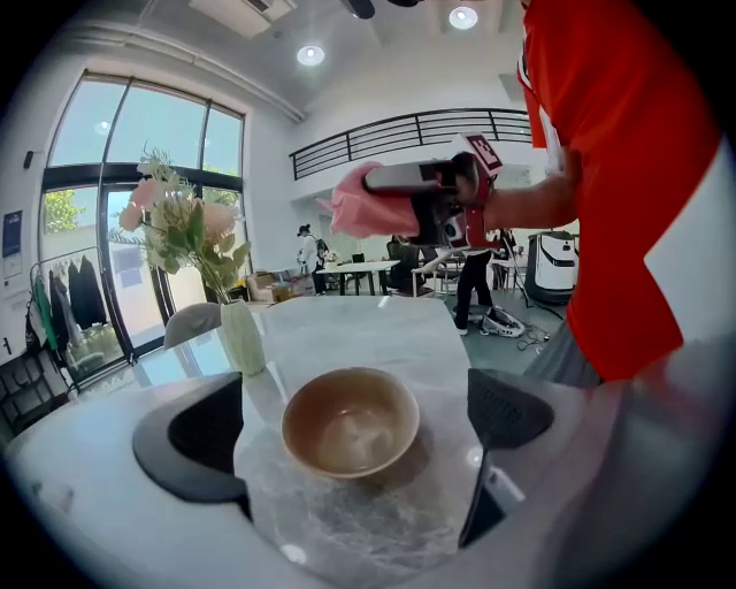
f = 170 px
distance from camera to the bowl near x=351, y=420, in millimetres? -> 173 mm
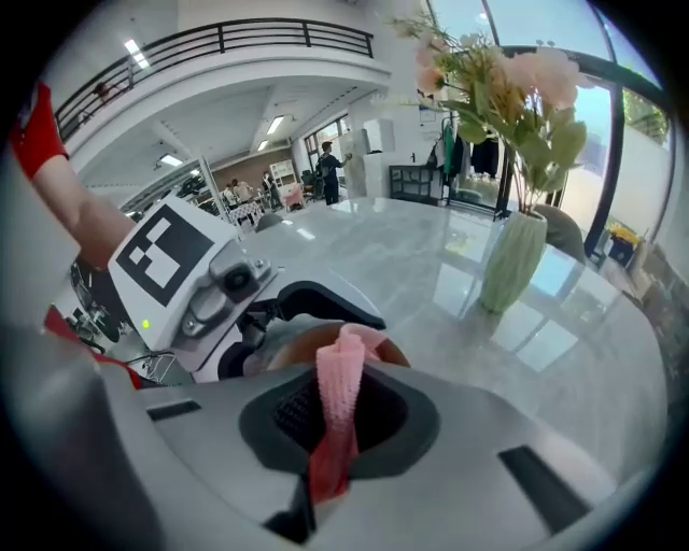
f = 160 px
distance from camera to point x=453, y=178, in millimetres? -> 2196 mm
